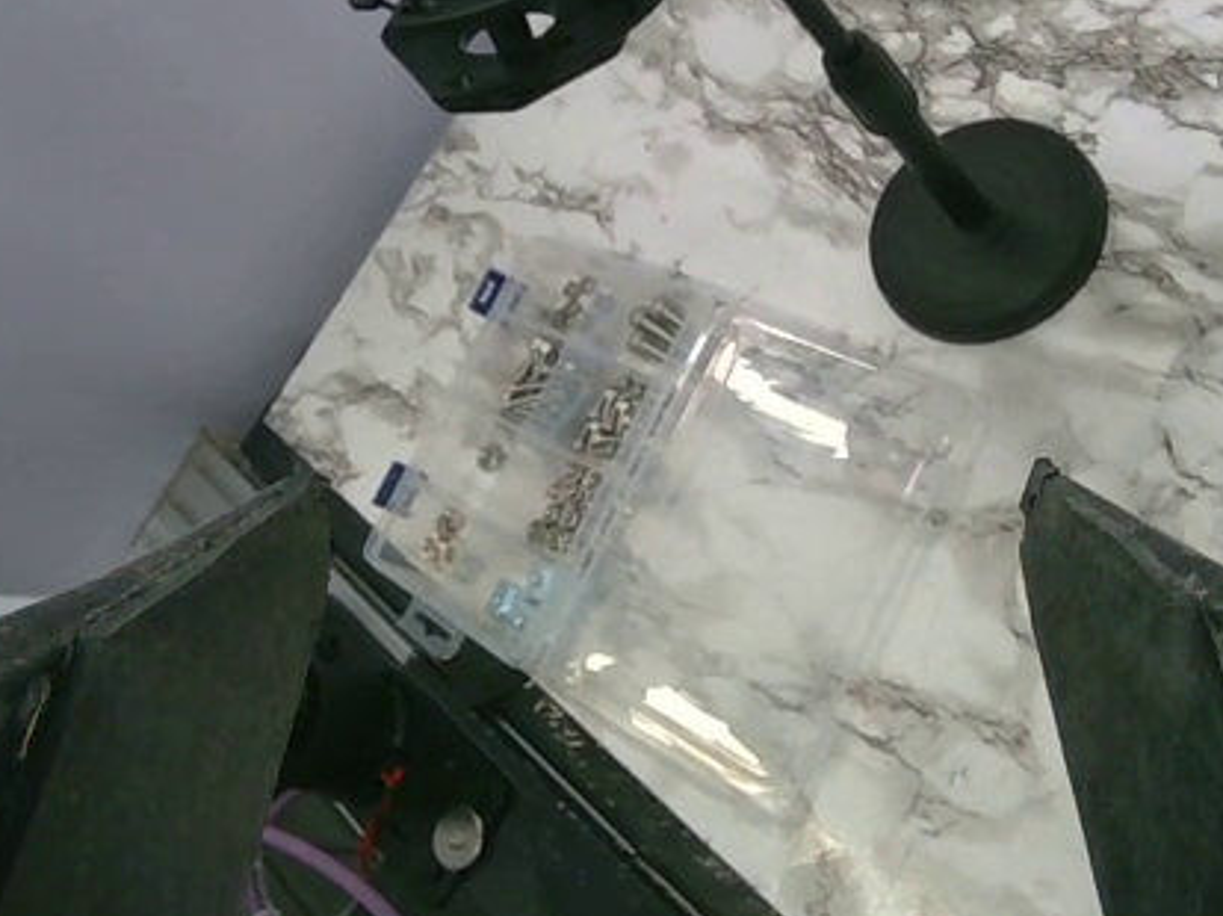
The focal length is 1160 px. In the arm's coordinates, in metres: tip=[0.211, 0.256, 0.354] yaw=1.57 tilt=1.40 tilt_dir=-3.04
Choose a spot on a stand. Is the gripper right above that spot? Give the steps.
Stand: pixel (991, 214)
Spot straight below the gripper: (1194, 801)
Gap right in the picture ≈ -0.034 m
Gap up in the picture ≈ 0.247 m
Picture right, in the arm's axes = (cos(yaw), sin(yaw)) = (cos(1.57), sin(1.57)) = (0.001, 1.000)
Picture up, in the arm's axes = (-sin(yaw), cos(yaw)) = (-1.000, 0.001)
Move = gap right * picture right + gap up * picture up = -0.034 * (0.001, 1.000) + 0.247 * (-1.000, 0.001) = (-0.247, -0.034) m
New position = tip + move = (0.211, 0.256) + (-0.247, -0.034) = (-0.036, 0.222) m
Length of the move = sqrt((-0.247)^2 + (-0.034)^2) = 0.249 m
Lined up (within 0.02 m)? 0.249 >= 0.02, so no
